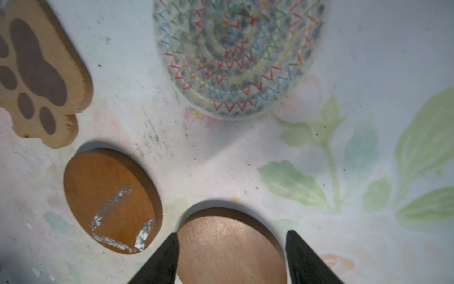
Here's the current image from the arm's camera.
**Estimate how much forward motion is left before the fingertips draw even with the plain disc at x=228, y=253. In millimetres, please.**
Estimated 23 millimetres.

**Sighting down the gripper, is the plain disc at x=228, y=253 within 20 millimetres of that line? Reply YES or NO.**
NO

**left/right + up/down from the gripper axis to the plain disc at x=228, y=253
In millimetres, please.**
You'd move 1 millimetre left and 53 millimetres down.

